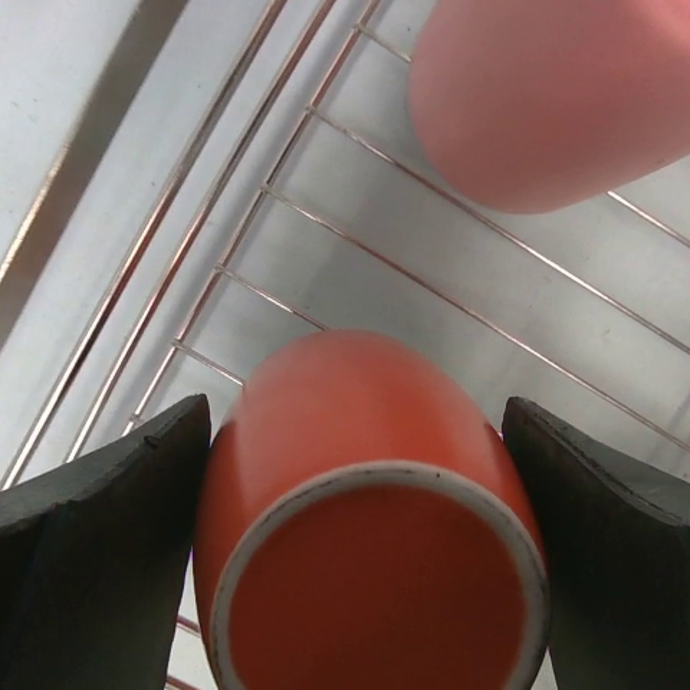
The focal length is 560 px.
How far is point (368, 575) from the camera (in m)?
0.10
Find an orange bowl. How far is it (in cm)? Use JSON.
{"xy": [367, 549], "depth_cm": 9.5}
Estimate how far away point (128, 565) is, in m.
0.10
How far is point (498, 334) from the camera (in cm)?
21.9
